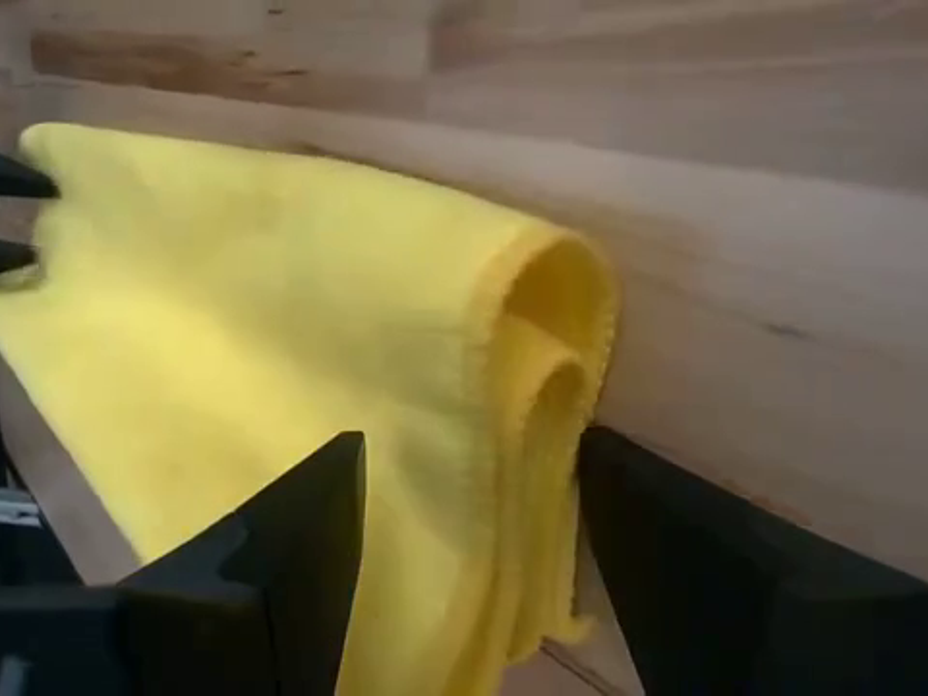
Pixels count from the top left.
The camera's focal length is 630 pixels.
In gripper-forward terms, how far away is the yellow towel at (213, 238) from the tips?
About 72 millimeters.
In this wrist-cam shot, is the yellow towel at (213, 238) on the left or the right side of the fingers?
Left.
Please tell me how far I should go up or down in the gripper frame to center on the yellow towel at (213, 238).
Up 25 millimeters.
